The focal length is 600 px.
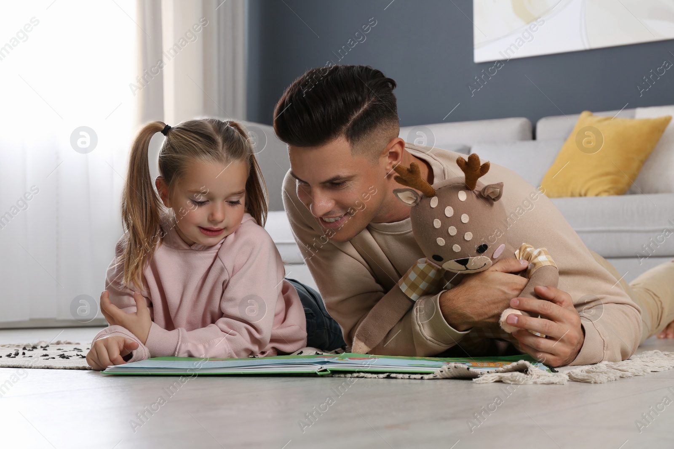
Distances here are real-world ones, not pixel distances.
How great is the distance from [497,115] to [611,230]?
1492 mm

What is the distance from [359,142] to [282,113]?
16 centimetres

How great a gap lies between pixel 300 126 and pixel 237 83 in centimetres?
288

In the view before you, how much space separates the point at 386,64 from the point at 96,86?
1.76 metres

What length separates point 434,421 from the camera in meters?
0.69

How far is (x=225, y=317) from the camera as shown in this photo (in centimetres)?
131

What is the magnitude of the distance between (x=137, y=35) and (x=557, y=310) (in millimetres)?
2674

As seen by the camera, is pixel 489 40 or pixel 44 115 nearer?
pixel 44 115

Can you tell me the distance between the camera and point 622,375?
0.99m

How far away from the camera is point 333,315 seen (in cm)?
141

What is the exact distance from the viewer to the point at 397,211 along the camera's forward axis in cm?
129

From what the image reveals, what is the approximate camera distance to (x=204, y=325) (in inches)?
54.0

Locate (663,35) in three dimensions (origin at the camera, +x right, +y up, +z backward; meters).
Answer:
(1.65, 0.95, -3.01)

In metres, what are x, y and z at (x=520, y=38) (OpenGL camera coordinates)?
(1.03, 1.04, -3.36)

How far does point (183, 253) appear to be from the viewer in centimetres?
139

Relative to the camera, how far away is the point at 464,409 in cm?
75

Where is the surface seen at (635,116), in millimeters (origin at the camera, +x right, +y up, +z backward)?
(1388, 503, -2777)

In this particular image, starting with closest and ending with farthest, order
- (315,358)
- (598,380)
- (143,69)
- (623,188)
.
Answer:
(598,380) → (315,358) → (623,188) → (143,69)

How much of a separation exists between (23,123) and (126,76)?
22.3 inches

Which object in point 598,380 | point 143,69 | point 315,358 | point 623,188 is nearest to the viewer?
point 598,380

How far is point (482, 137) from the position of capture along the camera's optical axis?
3215 millimetres

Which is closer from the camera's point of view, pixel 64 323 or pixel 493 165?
pixel 493 165

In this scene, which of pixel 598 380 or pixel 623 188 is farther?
pixel 623 188
